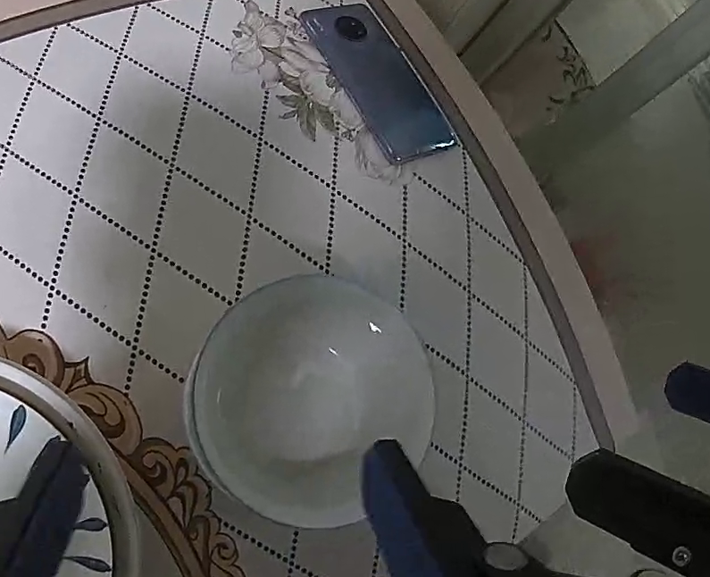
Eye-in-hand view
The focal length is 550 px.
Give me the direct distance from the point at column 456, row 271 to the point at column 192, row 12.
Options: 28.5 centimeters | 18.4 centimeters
28.5 centimeters
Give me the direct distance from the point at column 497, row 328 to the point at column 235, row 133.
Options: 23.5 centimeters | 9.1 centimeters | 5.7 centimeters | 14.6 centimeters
23.5 centimeters
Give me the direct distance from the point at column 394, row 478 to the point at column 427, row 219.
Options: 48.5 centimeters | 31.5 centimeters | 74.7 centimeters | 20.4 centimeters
31.5 centimeters
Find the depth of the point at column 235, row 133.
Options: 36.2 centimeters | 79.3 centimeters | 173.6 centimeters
36.2 centimeters
